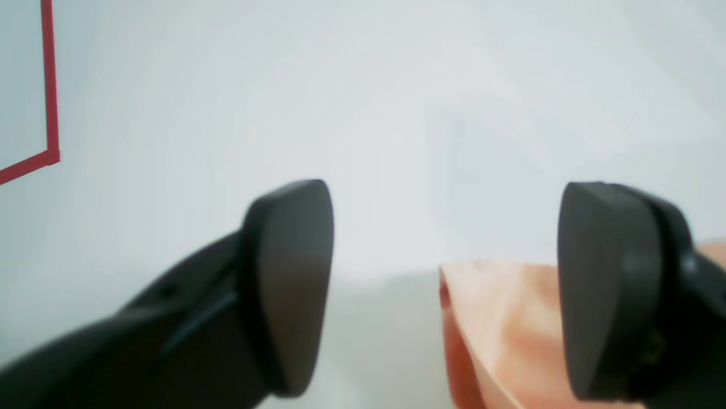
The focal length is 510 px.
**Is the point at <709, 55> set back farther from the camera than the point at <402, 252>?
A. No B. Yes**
A.

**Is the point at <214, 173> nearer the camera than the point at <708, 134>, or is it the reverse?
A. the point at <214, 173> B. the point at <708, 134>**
B.

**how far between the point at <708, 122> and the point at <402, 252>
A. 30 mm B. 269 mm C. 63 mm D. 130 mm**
D.

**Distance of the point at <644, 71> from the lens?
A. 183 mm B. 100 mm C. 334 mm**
A.

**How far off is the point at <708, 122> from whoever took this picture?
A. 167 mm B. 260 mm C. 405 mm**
A.

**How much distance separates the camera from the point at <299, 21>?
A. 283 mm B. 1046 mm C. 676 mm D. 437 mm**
A.

